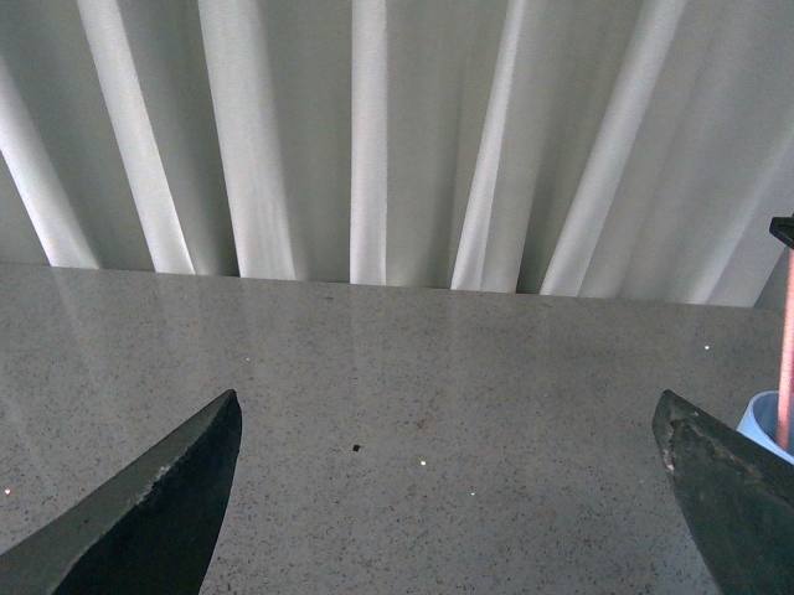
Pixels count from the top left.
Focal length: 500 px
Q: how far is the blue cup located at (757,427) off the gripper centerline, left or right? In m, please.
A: right: 0.229 m
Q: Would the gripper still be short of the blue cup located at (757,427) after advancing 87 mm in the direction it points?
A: yes
